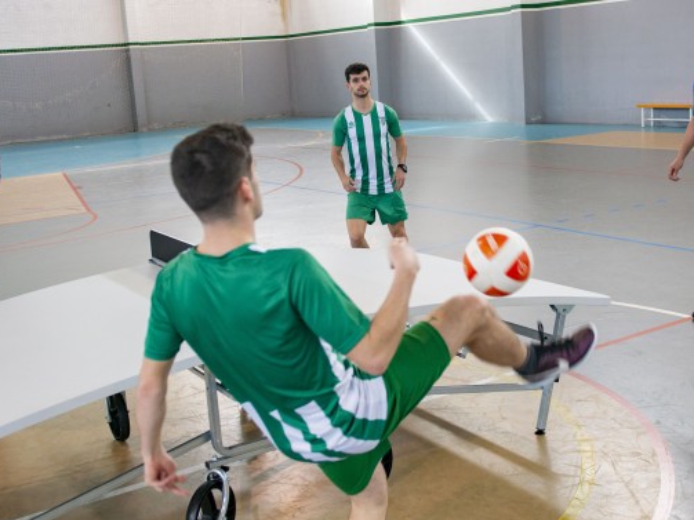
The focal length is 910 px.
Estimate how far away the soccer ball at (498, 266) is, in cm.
373.8
